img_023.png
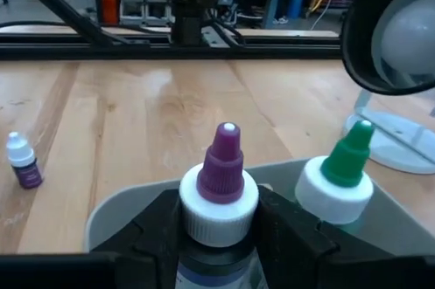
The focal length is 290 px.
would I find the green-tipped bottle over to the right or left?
Right
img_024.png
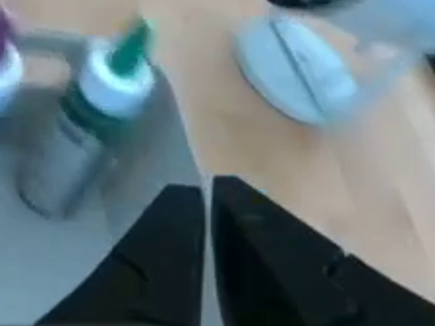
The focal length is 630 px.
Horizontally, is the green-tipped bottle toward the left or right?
Left
